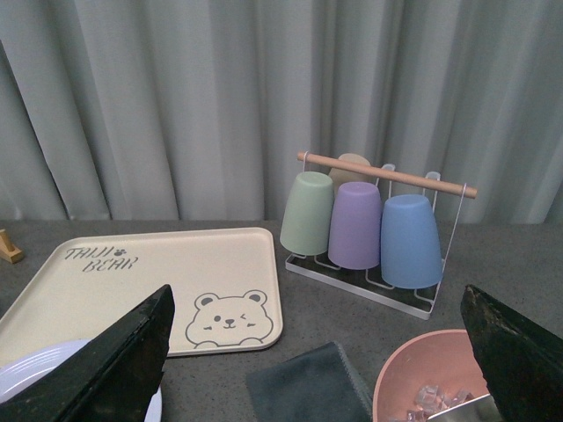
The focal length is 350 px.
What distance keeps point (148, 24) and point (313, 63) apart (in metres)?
0.27

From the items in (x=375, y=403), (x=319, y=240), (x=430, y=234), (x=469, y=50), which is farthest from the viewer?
(x=469, y=50)

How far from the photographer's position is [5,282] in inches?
21.93

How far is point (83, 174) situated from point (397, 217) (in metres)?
0.57

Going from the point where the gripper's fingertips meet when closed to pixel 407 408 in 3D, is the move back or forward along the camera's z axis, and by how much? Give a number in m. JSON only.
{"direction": "forward", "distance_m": 0.233}

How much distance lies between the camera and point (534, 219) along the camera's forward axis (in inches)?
27.06

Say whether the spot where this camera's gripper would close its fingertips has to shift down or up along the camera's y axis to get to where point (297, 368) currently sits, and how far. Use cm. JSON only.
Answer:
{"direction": "down", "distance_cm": 15.1}

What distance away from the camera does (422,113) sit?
0.61m

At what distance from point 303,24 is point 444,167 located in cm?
38.5

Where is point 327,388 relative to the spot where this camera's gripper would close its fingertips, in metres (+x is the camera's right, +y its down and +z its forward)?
(0.041, 0.164, 0.275)

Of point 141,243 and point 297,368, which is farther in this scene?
point 141,243

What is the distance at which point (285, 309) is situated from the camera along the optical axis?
0.49m

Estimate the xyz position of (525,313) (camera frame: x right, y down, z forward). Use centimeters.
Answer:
(34.0, 13.7, 48.5)

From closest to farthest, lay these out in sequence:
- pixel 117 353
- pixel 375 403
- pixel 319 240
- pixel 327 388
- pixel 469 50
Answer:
pixel 117 353, pixel 375 403, pixel 327 388, pixel 319 240, pixel 469 50

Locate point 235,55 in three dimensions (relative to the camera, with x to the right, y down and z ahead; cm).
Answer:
(-7.5, -25.5, 55.6)

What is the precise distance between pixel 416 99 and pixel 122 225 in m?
0.60

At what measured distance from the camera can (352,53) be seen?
587 millimetres

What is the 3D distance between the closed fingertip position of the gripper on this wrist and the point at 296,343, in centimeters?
36.9

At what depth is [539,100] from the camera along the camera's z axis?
0.60 meters

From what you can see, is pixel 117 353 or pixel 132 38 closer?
pixel 117 353

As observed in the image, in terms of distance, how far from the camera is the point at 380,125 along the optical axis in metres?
0.64

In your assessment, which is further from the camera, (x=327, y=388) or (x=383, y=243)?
(x=383, y=243)

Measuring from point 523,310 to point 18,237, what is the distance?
86.6cm

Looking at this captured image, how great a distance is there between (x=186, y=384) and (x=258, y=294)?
0.16 metres

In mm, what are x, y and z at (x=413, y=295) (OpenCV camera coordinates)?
(188, 115, 501)

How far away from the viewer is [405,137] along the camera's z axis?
65.0cm

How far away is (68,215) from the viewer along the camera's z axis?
716 millimetres
